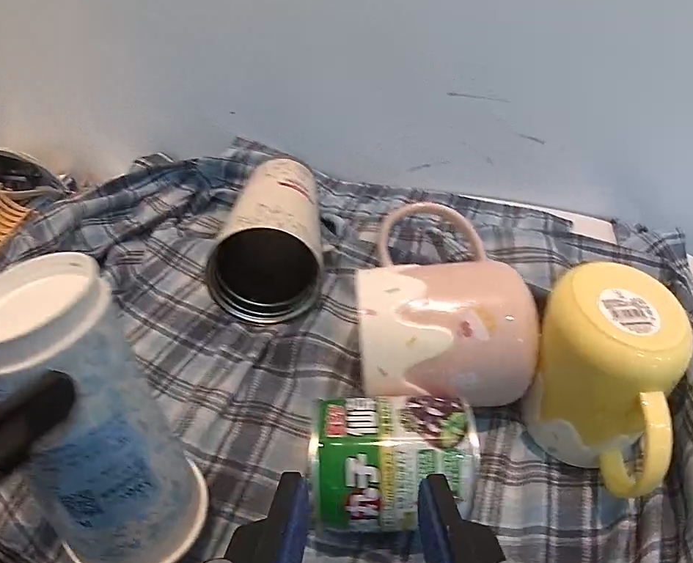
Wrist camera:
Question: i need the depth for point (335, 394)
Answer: Depth: 273 millimeters.

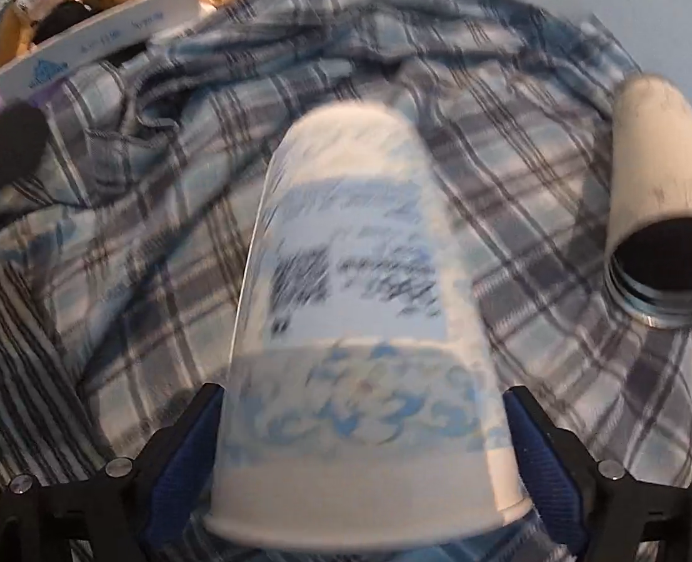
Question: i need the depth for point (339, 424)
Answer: Depth: 73 millimeters.

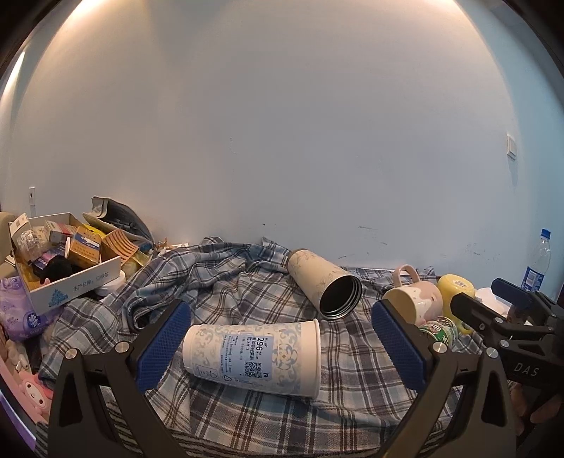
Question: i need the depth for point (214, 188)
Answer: Depth: 512 millimeters.

